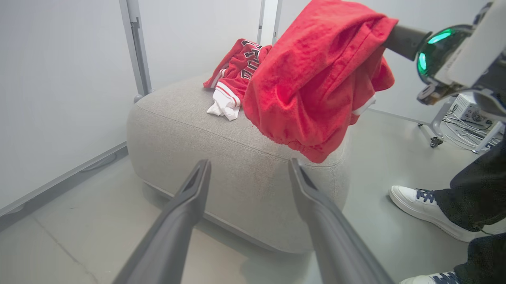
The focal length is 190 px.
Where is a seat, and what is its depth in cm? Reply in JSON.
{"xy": [237, 165], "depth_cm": 34.8}
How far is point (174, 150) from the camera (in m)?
0.401
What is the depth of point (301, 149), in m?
0.206
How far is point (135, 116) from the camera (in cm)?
44.2
